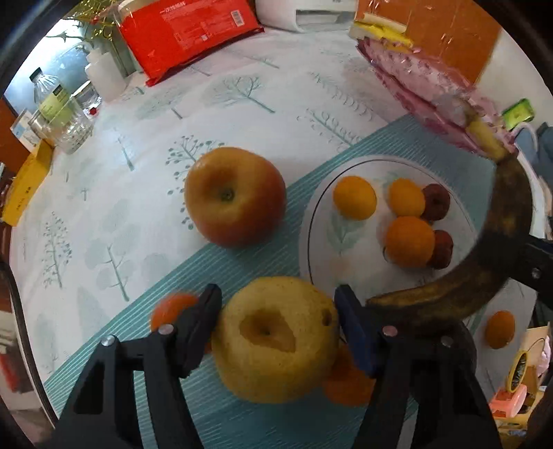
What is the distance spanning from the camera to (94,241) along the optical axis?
0.162m

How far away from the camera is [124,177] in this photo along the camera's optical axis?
187 millimetres

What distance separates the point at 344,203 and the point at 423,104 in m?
0.126

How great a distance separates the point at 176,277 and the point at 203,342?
8.3cm

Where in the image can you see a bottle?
(57,103)

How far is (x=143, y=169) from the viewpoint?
0.189 metres

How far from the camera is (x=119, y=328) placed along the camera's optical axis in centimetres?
13.4

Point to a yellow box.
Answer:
[24, 183]

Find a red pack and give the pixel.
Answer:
(188, 35)

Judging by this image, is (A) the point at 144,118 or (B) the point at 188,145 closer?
(B) the point at 188,145

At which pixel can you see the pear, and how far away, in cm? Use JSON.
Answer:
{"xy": [276, 342], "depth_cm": 8.9}

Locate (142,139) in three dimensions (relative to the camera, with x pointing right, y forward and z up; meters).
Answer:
(-0.164, 0.207, 0.118)

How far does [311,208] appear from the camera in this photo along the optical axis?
0.549ft

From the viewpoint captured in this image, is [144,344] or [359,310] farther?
[359,310]

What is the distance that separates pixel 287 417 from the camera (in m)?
0.113

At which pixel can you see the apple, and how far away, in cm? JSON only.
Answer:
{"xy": [234, 196], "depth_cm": 11.7}

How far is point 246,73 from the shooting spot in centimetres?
24.7

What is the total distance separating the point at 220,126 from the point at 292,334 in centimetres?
21.0

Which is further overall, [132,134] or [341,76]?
[341,76]

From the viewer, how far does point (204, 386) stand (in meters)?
0.121

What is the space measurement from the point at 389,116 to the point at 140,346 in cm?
31.6

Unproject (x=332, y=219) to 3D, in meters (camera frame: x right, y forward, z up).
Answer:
(0.045, 0.164, 0.012)
